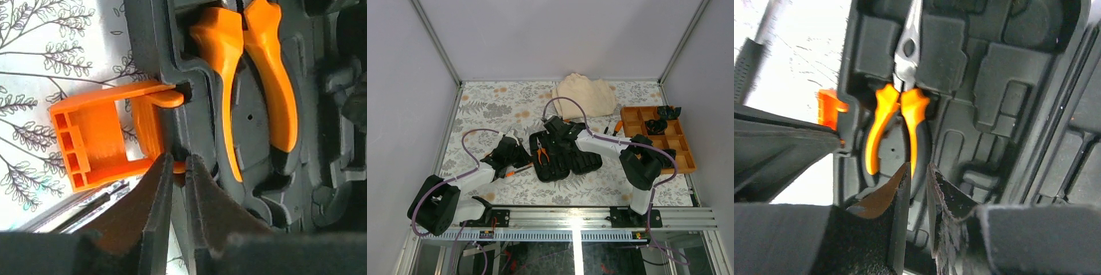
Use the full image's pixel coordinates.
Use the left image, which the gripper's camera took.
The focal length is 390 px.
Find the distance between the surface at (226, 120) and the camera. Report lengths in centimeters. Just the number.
16.3
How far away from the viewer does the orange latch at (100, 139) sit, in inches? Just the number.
5.9
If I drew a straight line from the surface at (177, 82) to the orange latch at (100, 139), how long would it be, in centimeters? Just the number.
3.9
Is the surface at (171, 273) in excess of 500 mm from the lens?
no
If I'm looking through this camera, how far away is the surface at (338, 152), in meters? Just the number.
0.223
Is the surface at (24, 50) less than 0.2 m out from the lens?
yes
